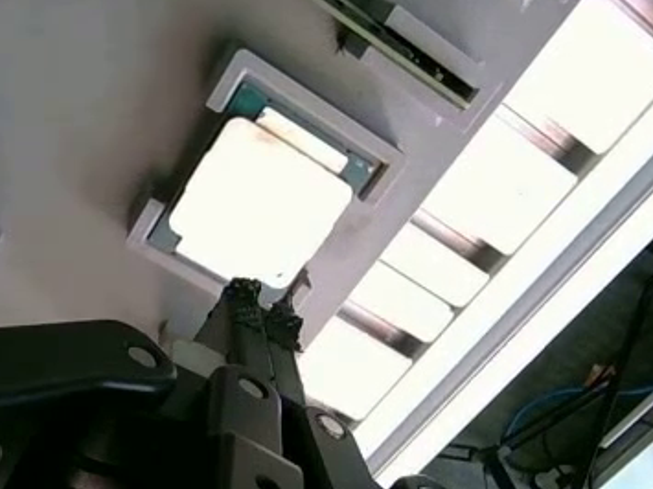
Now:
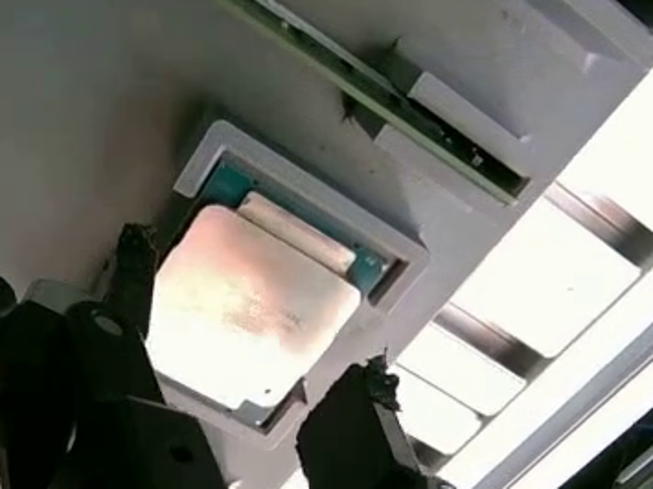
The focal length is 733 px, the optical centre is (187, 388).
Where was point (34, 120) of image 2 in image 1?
[94, 54]
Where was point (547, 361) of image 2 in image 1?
[506, 258]
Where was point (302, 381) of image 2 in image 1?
[305, 269]
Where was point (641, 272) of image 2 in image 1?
[577, 180]
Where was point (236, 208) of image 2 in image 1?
[255, 120]
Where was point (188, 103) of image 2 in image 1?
[215, 37]
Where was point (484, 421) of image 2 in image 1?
[456, 312]
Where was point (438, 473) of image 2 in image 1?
[420, 360]
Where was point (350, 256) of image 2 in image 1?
[343, 160]
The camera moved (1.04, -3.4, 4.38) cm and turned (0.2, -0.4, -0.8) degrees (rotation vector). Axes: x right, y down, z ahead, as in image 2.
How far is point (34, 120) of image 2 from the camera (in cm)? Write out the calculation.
Same point in image 1: (94, 54)
Lens distortion: small
With the camera's turn undone = (94, 54) rotated by (-0.2, 0.4, 0.8) degrees = (104, 56)
Shift in x = 104 − 34 = 70 px
Pixels from centre = 104 − 187 = -83 px
Depth = (focal length × move right − pixels from centre × move ahead) ÷ shift = (733 × 1.04 − (-83) × 4.38) ÷ 70 = (762.32 − (-363.54)) ÷ 70 = 1125.86 ÷ 70 = 16.1 cm
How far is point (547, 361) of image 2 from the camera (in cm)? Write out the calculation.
Same point in image 1: (506, 258)
Lens distortion: small
With the camera's turn undone = (506, 258) rotated by (-0.2, 0.4, 0.8) degrees = (514, 265)
Shift in y = 265 − 361 = -96 px
Pixels from centre = 265 − 388 = -123 px
Depth = (focal length × move down − pixels from centre × move ahead) ÷ shift = (733 × (-3.4) − (-123) × 4.38) ÷ (-96) = (-2492.2 − (-538.74)) ÷ (-96) = -1953.46 ÷ (-96) = 20.3 cm
